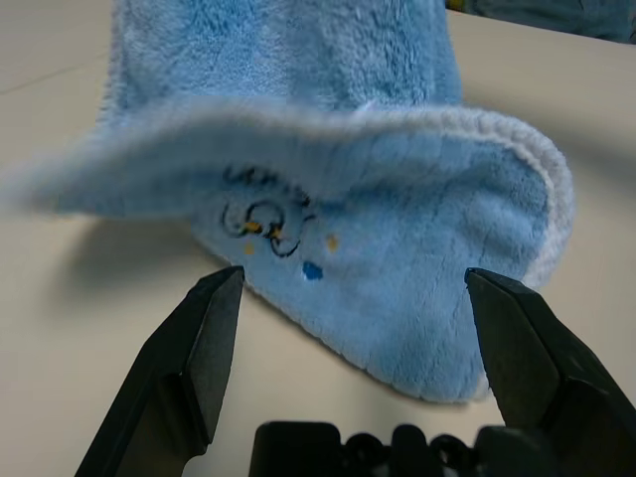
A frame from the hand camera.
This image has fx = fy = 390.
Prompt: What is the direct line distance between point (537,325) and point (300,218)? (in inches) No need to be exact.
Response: About 6 in.

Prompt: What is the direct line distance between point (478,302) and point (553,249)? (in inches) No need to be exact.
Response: About 3 in.

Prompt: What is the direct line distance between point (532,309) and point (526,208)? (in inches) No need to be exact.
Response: About 3 in.

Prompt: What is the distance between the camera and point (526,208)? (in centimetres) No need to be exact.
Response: About 16 cm.

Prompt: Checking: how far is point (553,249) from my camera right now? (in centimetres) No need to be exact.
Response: About 16 cm.

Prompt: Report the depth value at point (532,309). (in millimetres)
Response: About 89 mm.

